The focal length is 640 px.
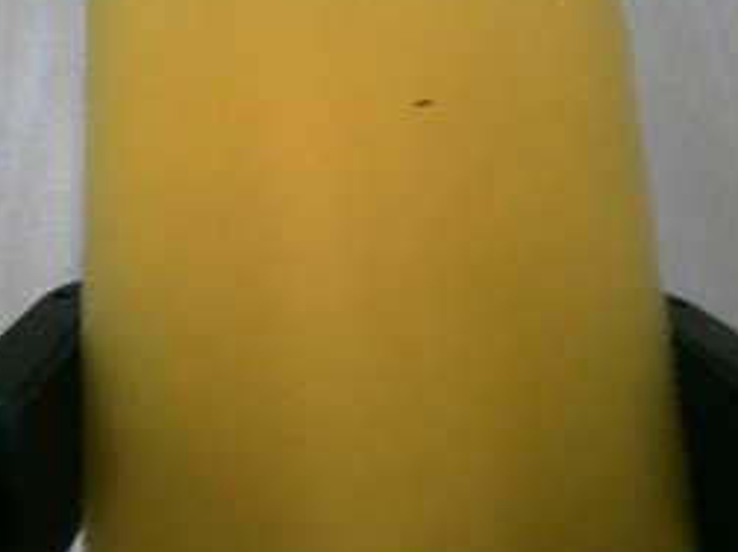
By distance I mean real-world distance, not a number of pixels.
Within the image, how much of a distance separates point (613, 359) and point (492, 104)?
3.0 cm

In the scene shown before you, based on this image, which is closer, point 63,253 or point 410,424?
point 410,424

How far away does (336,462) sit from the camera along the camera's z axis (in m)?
0.066

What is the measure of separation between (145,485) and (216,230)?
2.8 cm

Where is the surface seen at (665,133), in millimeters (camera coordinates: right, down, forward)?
(52, -25, 118)

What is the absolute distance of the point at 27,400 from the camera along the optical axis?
59mm

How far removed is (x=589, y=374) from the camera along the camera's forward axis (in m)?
0.070

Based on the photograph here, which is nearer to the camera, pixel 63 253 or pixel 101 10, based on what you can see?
pixel 101 10

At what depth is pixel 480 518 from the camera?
67mm

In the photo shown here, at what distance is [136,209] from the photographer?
67 mm

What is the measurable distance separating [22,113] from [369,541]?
95mm

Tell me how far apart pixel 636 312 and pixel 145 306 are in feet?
0.173

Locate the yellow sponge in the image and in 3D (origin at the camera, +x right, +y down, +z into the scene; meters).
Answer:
[377,277], at (0.001, 0.000, 0.067)

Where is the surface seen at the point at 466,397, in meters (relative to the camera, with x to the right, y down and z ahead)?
(0.010, 0.012, 0.067)

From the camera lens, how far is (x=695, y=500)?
7.2cm

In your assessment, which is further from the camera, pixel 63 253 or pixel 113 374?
pixel 63 253

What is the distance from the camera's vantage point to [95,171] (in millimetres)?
68

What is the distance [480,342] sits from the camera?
0.068 m
